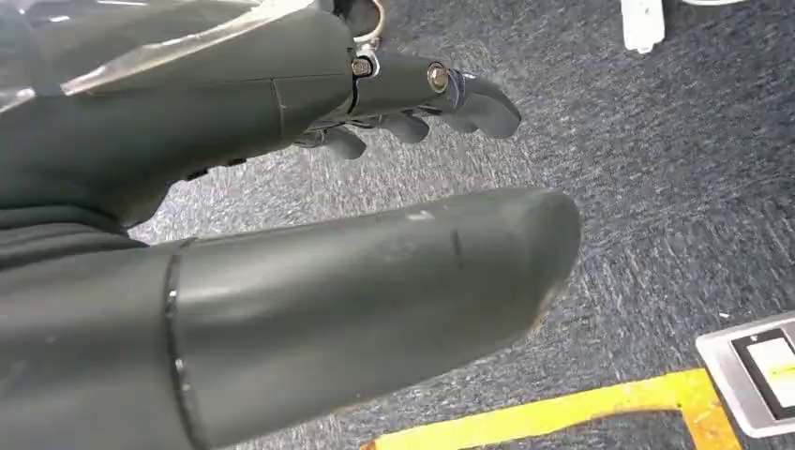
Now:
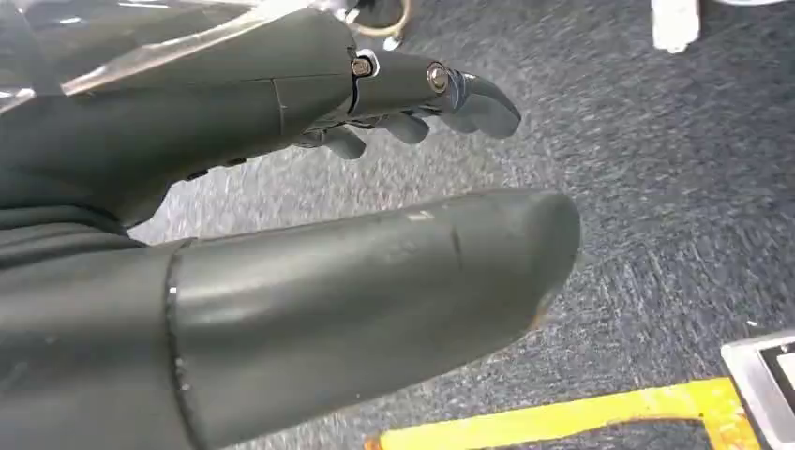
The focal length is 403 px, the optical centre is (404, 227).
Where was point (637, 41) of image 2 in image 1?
[607, 42]
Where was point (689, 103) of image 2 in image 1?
[658, 102]
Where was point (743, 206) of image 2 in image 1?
[712, 202]
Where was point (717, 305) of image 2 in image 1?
[691, 298]
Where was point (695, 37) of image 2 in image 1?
[661, 38]
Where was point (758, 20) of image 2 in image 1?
[721, 19]
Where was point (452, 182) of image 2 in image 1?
[434, 186]
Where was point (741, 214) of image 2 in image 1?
[710, 209]
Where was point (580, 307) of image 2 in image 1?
[562, 306]
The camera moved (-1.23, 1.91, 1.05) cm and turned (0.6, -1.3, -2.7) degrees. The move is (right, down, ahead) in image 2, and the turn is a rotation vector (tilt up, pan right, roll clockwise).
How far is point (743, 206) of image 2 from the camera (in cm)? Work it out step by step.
In image 1: (712, 202)
Lens distortion: small
Corrected for the turn = (712, 202) rotated by (-0.6, 1.3, 2.7) degrees = (727, 221)
Disparity in x = 727 - 743 = -16 px
Pixels from centre = 727 - 404 = 323 px
Depth = (focal length * move right - pixels from centre * move ahead) / disparity = (403 * (-1.23) - 323 * 1.05) / (-16) = (-495.69 - 339.15) / (-16) = -834.84 / (-16) = 52.2 cm
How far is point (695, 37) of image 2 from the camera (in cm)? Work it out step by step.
In image 1: (661, 38)
Lens distortion: small
Corrected for the turn = (661, 38) rotated by (-0.6, 1.3, 2.7) degrees = (681, 53)
Disparity in y = 53 - 37 = 16 px
Pixels from centre = 53 - 227 = -174 px
Depth = (focal length * move down - pixels from centre * move ahead) / disparity = (403 * 1.91 - (-174) * 1.05) / 16 = (769.73 - (-182.7)) / 16 = 952.43 / 16 = 59.5 cm
